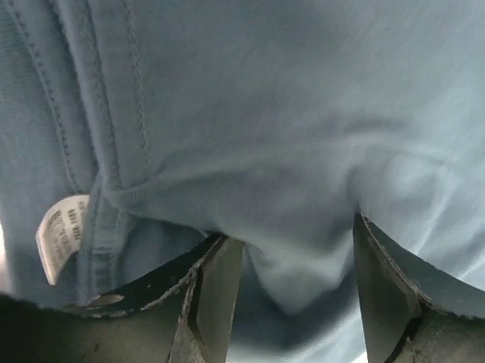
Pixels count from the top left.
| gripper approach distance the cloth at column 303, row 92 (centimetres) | 1.7 |
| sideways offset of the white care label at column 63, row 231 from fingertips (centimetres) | 7.0 to the left |
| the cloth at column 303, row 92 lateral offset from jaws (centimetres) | 0.3 to the right |
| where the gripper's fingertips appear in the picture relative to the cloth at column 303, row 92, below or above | below |
